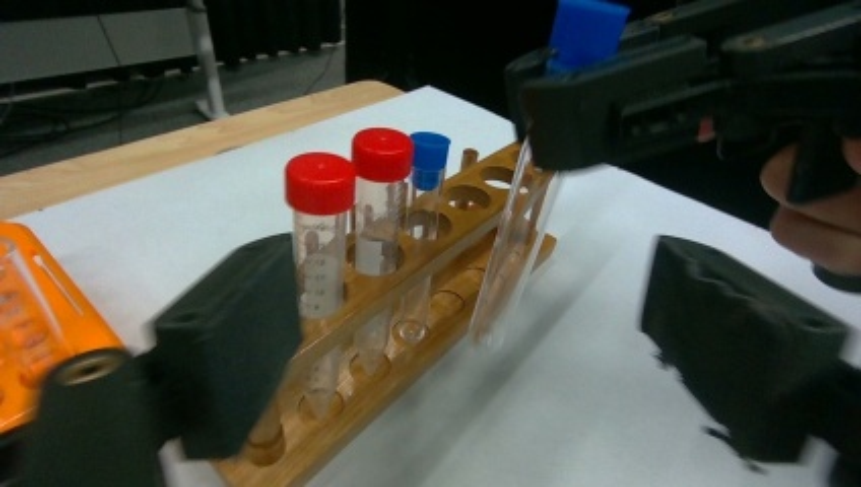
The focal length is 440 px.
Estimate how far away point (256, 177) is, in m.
0.35
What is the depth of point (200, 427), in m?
0.07
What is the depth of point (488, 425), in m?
0.21
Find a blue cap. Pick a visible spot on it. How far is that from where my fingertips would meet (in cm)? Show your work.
Where the fingertips would meet: at (468, 273), depth ≈ 11.4 cm
Blue cap: at (589, 21), depth ≈ 10.4 cm
Forward = object depth - fingertip depth = 10.4 - 11.4 = -1.0 cm
Right of the fingertips ≈ 2.8 cm
Down from the fingertips ≈ -6.0 cm
Total distance = sqrt(forward^2 + right^2 + down^2) = sqrt((-1.0)^2 + 2.8^2 + (-6.0)^2) = 6.7 cm
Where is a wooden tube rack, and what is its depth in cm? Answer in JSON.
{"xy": [297, 441], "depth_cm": 18.3}
